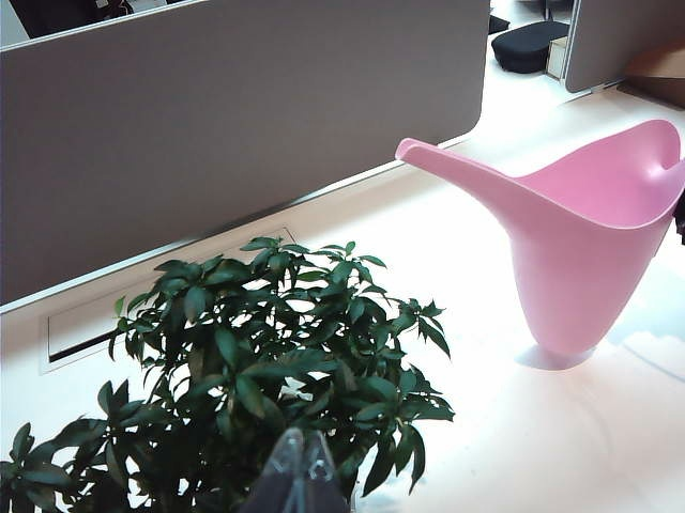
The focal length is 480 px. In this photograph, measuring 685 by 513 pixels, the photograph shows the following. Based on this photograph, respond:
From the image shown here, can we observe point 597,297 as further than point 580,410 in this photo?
No

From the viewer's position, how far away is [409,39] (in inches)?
29.31

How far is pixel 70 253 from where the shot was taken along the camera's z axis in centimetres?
72.3

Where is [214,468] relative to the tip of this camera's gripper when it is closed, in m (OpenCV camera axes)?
(-0.068, 0.081, 0.180)

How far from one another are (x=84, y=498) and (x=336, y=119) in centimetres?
62.8

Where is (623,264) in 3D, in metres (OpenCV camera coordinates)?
(0.240, 0.006, 0.432)

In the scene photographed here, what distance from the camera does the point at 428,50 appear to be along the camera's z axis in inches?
30.37

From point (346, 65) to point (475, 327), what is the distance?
424 millimetres

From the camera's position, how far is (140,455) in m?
0.27

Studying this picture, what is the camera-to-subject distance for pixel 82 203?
0.68m

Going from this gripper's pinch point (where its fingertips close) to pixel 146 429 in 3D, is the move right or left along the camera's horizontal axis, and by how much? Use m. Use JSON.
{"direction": "left", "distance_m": 0.107}

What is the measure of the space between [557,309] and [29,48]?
638 millimetres

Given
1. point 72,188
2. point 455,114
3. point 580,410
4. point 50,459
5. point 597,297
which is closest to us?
point 50,459

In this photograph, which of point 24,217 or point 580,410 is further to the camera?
point 24,217

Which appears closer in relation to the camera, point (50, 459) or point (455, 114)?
point (50, 459)

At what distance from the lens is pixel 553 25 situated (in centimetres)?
117.2

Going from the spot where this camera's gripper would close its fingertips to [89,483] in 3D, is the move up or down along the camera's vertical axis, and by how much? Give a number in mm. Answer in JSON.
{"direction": "down", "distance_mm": 90}

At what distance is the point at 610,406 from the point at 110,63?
69.6 centimetres

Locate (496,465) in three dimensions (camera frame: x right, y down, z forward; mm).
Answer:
(146, 211, 495)

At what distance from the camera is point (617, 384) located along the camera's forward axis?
54.4 centimetres

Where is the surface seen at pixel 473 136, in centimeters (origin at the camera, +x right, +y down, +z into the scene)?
(24.1, -24.1, 96.2)

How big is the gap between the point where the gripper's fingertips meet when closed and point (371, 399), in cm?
17.4

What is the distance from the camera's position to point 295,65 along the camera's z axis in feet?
2.27

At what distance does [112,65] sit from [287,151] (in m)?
0.27

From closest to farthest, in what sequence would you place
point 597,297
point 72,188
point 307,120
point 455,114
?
point 597,297
point 72,188
point 307,120
point 455,114

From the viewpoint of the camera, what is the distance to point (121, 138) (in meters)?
0.65

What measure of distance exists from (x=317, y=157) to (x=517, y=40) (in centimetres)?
65.1
